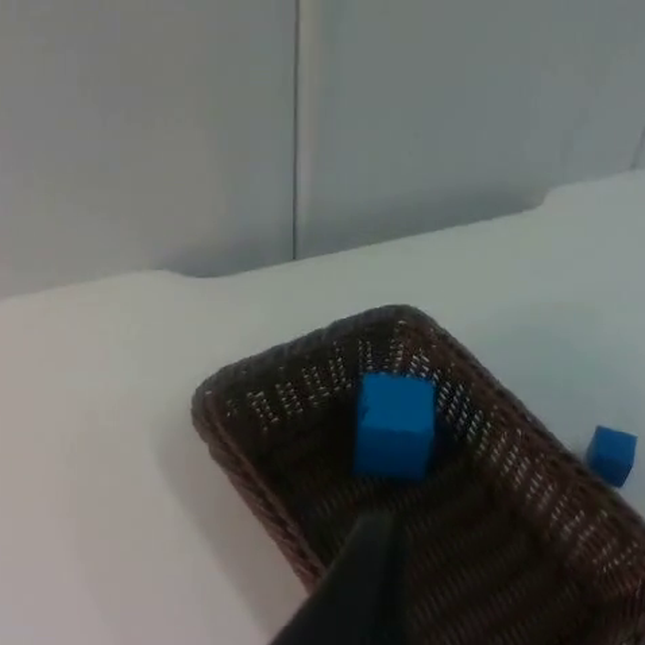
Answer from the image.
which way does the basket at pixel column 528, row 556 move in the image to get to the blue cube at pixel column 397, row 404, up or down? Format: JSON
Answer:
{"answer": "up"}
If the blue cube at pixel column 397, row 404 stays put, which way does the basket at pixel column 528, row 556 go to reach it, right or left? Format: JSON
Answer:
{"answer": "left"}
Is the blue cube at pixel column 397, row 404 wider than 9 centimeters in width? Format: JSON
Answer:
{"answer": false}
